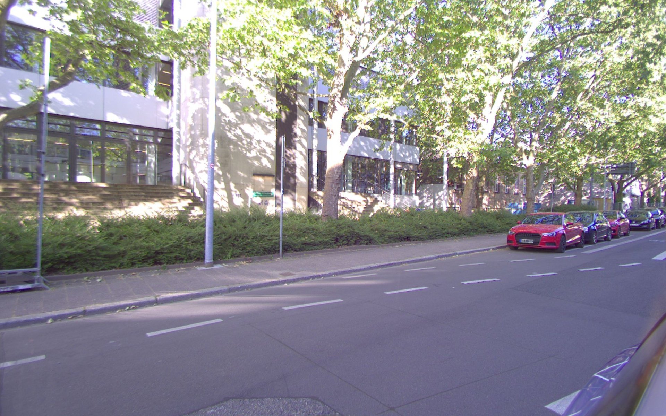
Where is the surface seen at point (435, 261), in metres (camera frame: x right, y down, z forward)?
(3.04, 1.58, 9.78)

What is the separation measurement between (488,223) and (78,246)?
1659cm

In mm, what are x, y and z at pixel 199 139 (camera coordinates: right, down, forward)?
(-6204, -2989, 16536)

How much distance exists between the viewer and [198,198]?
1655 cm

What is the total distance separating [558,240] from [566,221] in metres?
1.32

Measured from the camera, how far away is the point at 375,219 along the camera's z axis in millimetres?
13379

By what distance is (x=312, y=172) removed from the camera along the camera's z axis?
21488mm

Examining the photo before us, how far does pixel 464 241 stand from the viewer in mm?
14070

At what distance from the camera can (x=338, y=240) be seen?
11.2 meters

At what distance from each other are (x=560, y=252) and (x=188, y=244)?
11.8m

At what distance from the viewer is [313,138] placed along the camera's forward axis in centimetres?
2145

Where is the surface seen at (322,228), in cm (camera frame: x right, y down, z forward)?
(-18, 73, 1074)

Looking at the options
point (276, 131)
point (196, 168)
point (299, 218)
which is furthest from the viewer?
point (276, 131)

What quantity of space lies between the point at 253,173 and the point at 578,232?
47.4 feet

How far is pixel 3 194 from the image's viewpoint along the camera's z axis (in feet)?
38.0

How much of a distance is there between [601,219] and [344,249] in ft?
41.9

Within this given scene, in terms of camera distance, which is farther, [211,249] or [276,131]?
[276,131]

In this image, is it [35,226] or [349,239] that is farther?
[349,239]

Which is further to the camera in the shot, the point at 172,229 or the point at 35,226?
the point at 172,229

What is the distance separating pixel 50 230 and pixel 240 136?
11043 millimetres

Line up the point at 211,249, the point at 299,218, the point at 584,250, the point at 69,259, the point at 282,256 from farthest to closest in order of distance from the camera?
the point at 584,250 → the point at 299,218 → the point at 282,256 → the point at 211,249 → the point at 69,259

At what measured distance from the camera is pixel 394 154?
32.3 m

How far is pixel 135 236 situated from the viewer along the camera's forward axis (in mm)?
7805
